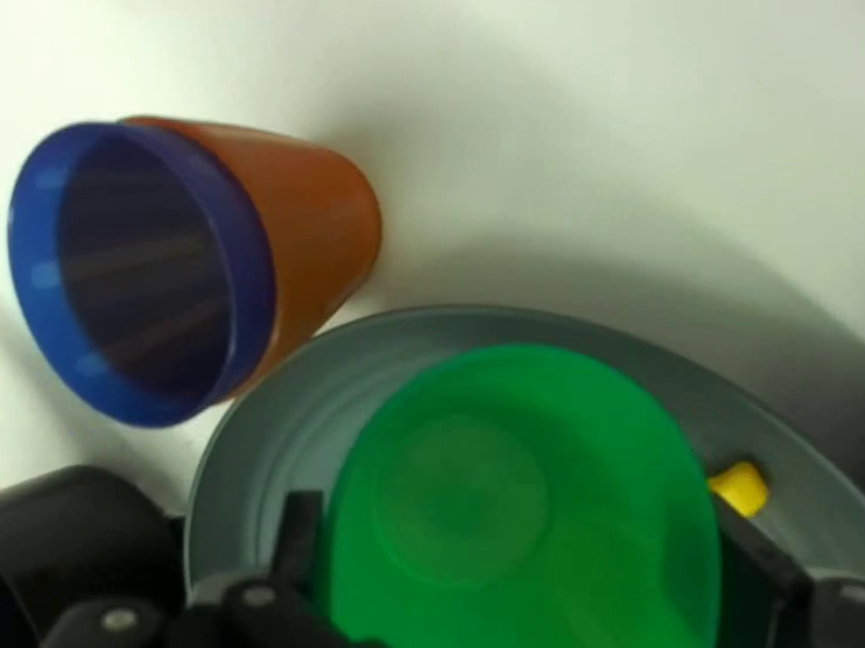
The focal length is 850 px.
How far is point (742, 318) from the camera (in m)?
0.226
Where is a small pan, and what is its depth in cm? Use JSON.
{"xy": [63, 540], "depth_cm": 33.2}
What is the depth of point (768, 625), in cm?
12.5
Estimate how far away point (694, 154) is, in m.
0.218
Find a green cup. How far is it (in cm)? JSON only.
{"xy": [519, 551], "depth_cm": 17.2}
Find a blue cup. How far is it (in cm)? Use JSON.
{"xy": [140, 258], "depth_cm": 24.8}
